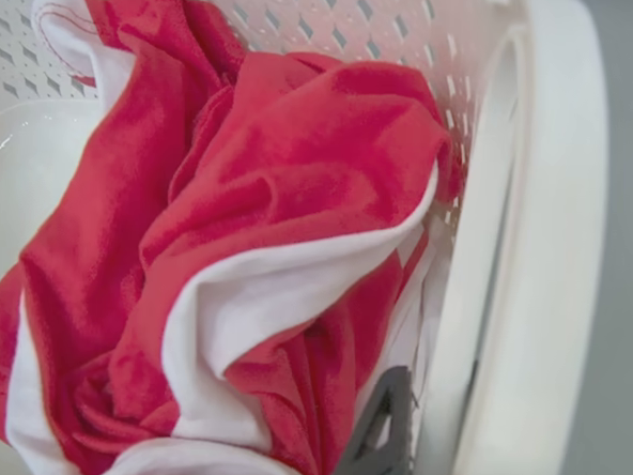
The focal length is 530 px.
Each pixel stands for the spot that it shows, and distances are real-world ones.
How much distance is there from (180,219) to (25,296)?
0.165 feet

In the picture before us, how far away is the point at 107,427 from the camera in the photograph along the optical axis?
0.15 m

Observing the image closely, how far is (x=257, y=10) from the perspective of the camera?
7.36 inches

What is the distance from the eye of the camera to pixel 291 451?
0.13 metres

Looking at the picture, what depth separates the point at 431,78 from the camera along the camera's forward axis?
159 millimetres

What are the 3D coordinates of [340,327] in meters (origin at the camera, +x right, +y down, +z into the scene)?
(0.006, 0.024, 0.143)

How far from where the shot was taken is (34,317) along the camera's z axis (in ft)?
0.52

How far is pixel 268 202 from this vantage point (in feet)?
0.46

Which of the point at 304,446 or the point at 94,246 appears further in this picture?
the point at 94,246

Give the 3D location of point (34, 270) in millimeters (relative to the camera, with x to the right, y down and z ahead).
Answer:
(-77, 10, 165)

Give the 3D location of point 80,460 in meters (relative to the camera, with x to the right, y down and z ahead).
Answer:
(-0.063, 0.060, 0.148)

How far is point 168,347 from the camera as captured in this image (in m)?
0.13

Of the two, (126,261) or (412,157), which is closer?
(412,157)

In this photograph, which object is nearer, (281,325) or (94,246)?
(281,325)

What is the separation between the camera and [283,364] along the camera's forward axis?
0.14 metres

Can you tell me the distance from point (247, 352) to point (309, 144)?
53 mm

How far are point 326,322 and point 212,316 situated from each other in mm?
31

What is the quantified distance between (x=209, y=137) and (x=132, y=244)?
0.128 feet

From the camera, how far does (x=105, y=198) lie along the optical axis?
0.555 ft

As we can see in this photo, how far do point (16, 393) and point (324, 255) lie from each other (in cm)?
9.4
